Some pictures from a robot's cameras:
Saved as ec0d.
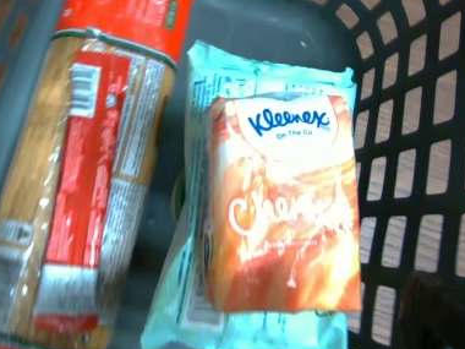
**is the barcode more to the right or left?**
Left.

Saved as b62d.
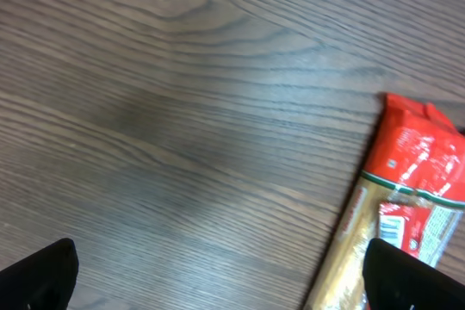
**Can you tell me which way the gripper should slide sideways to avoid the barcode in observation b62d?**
Left.

